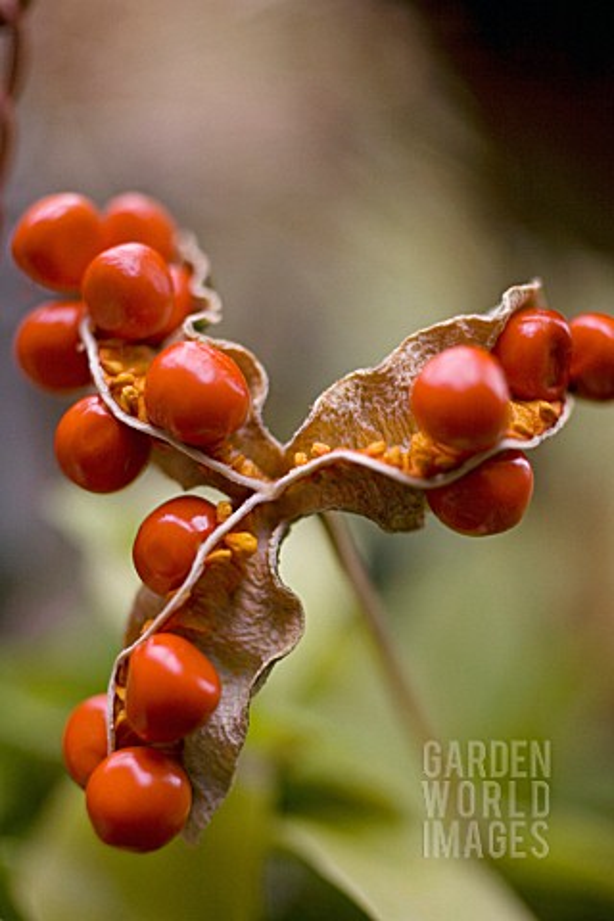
[request] Tell me the actual length of the brown dried husk seen at (290, 494). Use mm. Roughly is fine. Number only.
[reply] 48
[request] Tell me the actual length of the seed cluster seen at (112, 457). Use mm. Roughly is fine. Number only.
[reply] 52
[request] Between the brown dried husk seen at (290, 494) and the glossy round berry seen at (461, 398), how far is it? Use mm. Roughly is fine. Number only.
[reply] 19
